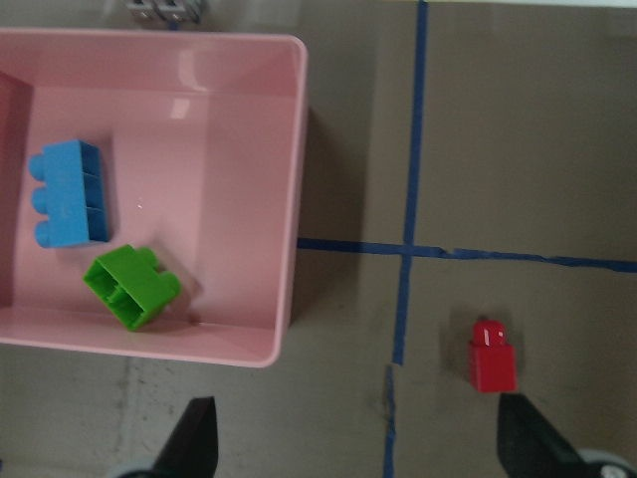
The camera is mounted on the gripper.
I want to know how far the spot at (42, 211) is from the camera. Give it in centimeters.
Answer: Around 42.0 centimeters
Which object lies further away from the lens, the spot at (178, 426) or the spot at (489, 191)?
Answer: The spot at (489, 191)
What is the depth value of the spot at (344, 421) (centimeters)?
Answer: Around 41.8 centimeters
